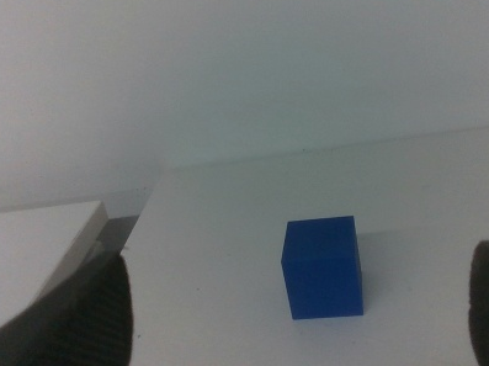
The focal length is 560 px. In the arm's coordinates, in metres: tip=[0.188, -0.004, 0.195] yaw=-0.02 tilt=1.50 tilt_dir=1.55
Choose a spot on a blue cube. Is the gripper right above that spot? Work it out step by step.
Blue cube: pixel (322, 265)
Going straight down, the gripper lands: below the image
Error right in the image: about 0.005 m
Error up in the image: about 0.207 m
Image right, in the arm's axes = (cos(yaw), sin(yaw)) = (cos(-0.02), sin(-0.02)) = (1.000, -0.020)
Image up, in the arm's axes = (-sin(yaw), cos(yaw)) = (0.020, 1.000)
Move = error right * image right + error up * image up = 0.005 * (1.000, -0.020) + 0.207 * (0.020, 1.000) = (0.009, 0.207) m
New position = tip + move = (0.188, -0.004) + (0.009, 0.207) = (0.197, 0.203) m
Distance to move = sqrt(0.009^2 + 0.207^2) = 0.207 m
Lined up (within 0.02 m)? 0.207 >= 0.02, so no
